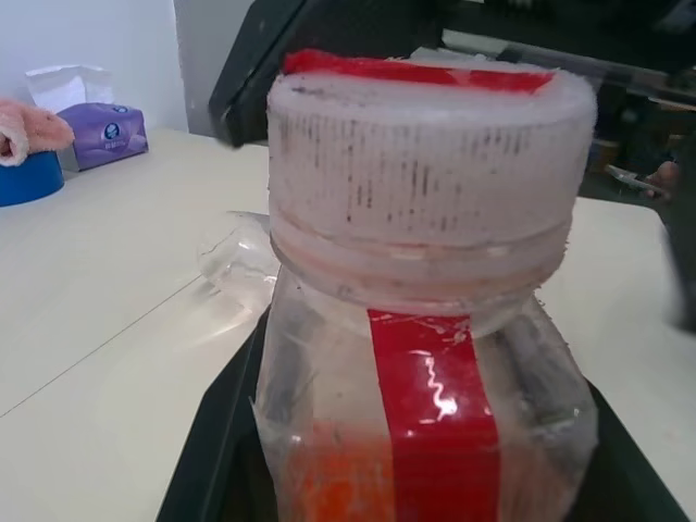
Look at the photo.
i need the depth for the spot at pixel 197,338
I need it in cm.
Approximately 27.5 centimetres
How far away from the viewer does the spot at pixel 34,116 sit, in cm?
Approximately 44.8 centimetres
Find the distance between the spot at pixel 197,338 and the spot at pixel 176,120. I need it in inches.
Approximately 25.0 inches
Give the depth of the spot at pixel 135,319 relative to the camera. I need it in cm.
Approximately 28.9 centimetres
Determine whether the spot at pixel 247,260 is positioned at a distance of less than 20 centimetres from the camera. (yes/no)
No
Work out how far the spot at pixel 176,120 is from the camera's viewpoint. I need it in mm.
Approximately 783 millimetres
